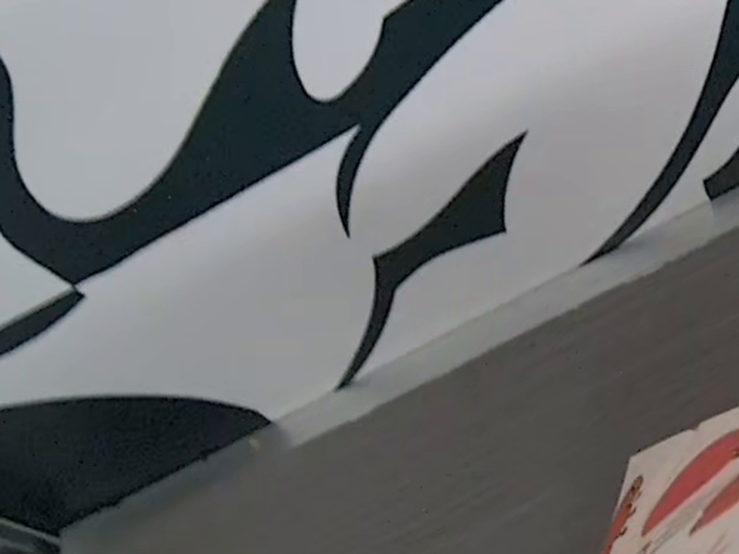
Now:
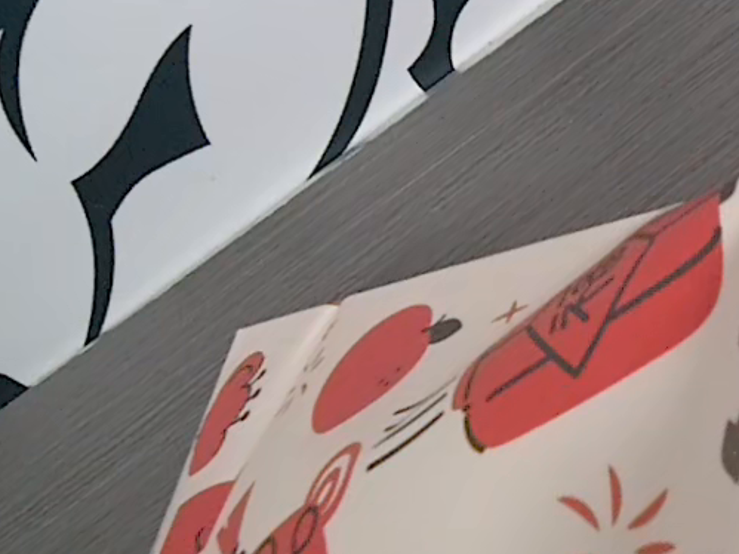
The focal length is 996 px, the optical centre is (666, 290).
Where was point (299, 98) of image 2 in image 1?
[597, 199]
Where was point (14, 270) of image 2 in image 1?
[293, 325]
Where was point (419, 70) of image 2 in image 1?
[713, 182]
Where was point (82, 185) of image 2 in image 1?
[381, 260]
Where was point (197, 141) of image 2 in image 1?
[495, 229]
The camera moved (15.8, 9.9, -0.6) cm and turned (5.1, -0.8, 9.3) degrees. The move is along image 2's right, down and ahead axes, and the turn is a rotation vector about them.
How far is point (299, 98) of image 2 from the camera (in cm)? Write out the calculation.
Match in image 1: (597, 199)
Lens distortion: small, but non-square pixels can throw off triangulation
Estimated depth ≈ 50.8 cm
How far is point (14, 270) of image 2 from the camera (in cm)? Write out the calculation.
Match in image 1: (293, 325)
Lens distortion: small
Without the rotation = (293, 325) rotated by (-5.1, 0.8, -9.3) degrees = (323, 473)
Parallax in x = 323 - 14 = 309 px
Pixels from centre = 323 - 666 = -343 px
Depth = (focal length × move right - pixels from centre × move ahead) / parallax = (996 × 15.8 - (-343) × (-0.6)) / 309 = (15736.8 - 205.8) / 309 = 15531 / 309 = 50.3 cm
